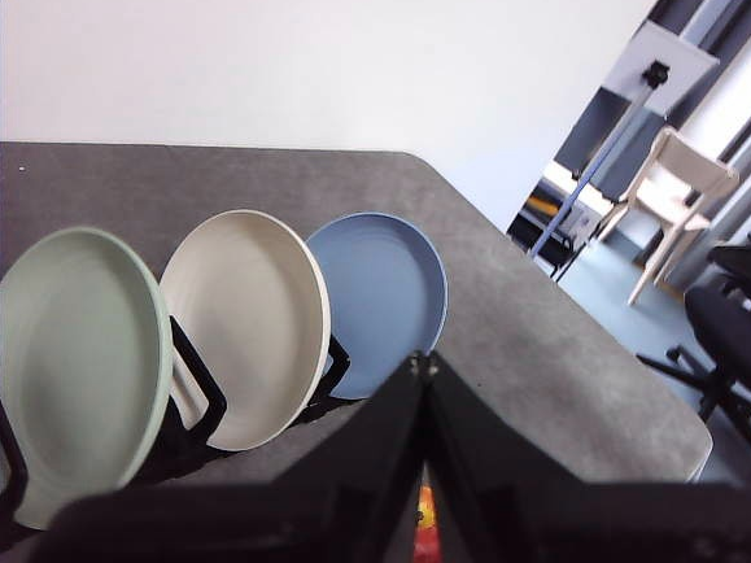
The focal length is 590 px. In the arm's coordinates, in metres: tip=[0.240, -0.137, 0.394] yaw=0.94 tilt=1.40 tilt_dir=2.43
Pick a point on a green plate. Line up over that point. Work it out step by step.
Green plate: at (79, 356)
Spot straight below the gripper: below the picture
Gap right in the picture ≈ -0.141 m
Gap up in the picture ≈ 0.224 m
Picture right, in the arm's axes = (cos(yaw), sin(yaw)) = (cos(0.94), sin(0.94)) = (0.590, 0.808)
Picture up, in the arm's axes = (-sin(yaw), cos(yaw)) = (-0.808, 0.590)
Move = gap right · picture right + gap up · picture up = -0.141 · (0.590, 0.808) + 0.224 · (-0.808, 0.590) = (-0.264, 0.018) m
New position = tip + move = (0.240, -0.137) + (-0.264, 0.018) = (-0.024, -0.119) m
Distance to move = √((-0.264)² + 0.018²) = 0.265 m
Already lined up (within 0.02 m)? 0.265 ≥ 0.02, so no
